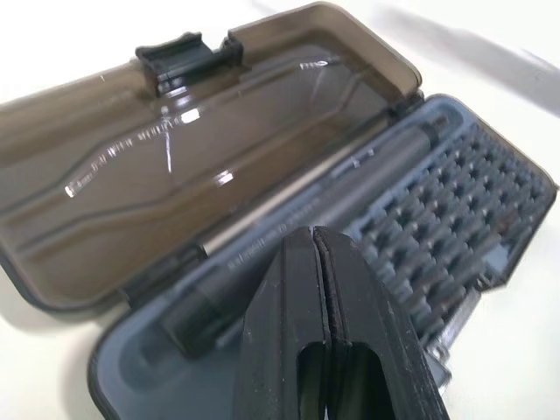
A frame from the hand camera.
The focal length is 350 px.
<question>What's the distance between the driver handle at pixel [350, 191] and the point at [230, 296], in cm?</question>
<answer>The distance from the driver handle at pixel [350, 191] to the point at [230, 296] is 5.9 cm.</answer>
